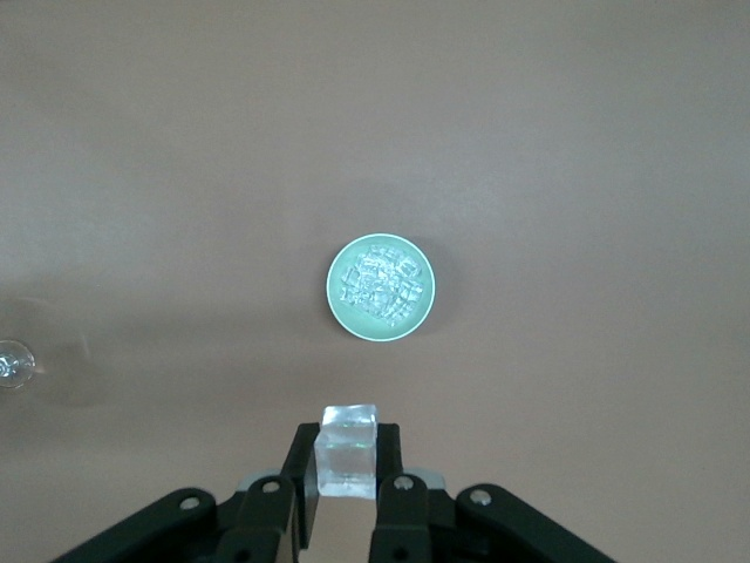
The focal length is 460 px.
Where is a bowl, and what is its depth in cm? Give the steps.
Pixel: (360, 323)
Edges: (380, 233), (380, 341)
Size in pixels = 341 - 233 = 108 px
Actual size: about 13.8 cm
Distance from the camera = focal length * actual size / size in pixels = 460 * 13.8 / 108 = 58.8 cm
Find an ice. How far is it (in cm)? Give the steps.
Pixel: (347, 439)
Edges: (344, 495), (346, 406)
Size in pixels = sqrt((346 - 344)^2 + (495 - 406)^2) = 89 px
Actual size: about 2.9 cm
Distance from the camera = focal length * actual size / size in pixels = 460 * 2.9 / 89 = 15.0 cm
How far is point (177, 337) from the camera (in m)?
0.623
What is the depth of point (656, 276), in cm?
61.0
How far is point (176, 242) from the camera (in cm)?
61.2
